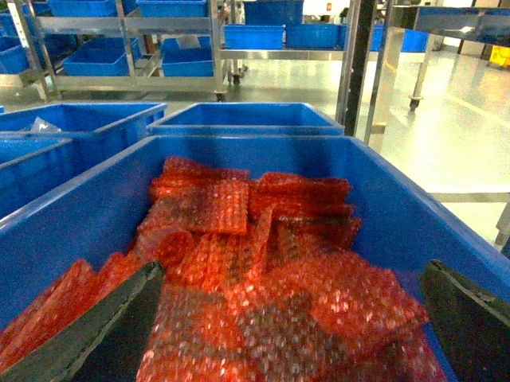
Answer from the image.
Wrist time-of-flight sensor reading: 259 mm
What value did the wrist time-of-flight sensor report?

The wrist time-of-flight sensor reported 259 mm.

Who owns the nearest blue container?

Can't tell from the photo

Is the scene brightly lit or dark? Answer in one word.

Bright

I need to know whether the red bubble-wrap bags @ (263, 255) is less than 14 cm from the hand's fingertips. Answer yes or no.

no

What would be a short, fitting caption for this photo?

Red bubble wrap in a blue bin

